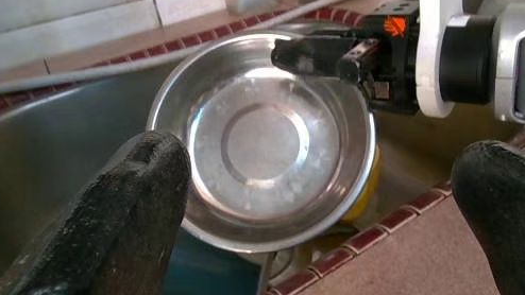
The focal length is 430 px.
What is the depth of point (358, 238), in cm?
19.6
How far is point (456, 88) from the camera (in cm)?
22.1
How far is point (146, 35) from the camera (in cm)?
48.5
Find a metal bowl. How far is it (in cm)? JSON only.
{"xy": [281, 143], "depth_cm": 29.1}
